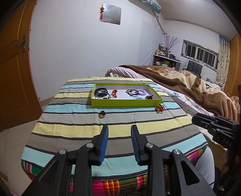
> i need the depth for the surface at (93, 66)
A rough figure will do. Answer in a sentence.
The camera sees the surface at (93, 66) at a depth of 1392 mm.
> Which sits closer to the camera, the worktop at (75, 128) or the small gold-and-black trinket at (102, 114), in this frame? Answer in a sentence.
From the camera's viewpoint, the closer of the worktop at (75, 128) and the small gold-and-black trinket at (102, 114) is the worktop.
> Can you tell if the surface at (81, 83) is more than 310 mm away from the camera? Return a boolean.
True
